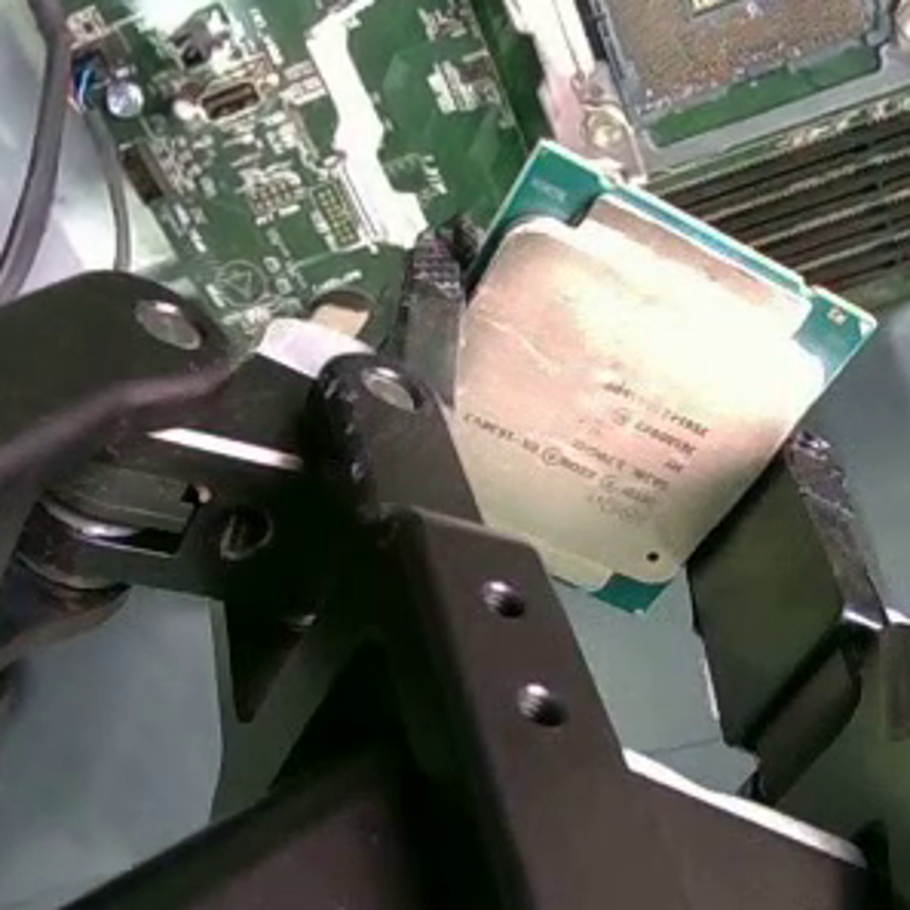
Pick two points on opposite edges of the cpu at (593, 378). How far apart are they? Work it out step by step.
Physical size ~ 4.2 cm
Edges: (463, 306), (760, 471)
Size in the image = sqrt((760 - 463)**2 + (471 - 306)**2) = 340 px
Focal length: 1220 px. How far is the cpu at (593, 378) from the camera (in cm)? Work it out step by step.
Depth = focal length * physical size / size in the image = 1220 * 4.2 / 340 = 15.1 cm
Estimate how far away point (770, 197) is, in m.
0.282
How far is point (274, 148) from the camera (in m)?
0.281
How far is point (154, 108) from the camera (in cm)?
27.6
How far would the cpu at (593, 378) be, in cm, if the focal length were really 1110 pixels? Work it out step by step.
Depth = focal length * physical size / size in the image = 1110 * 4.2 / 340 = 13.7 cm
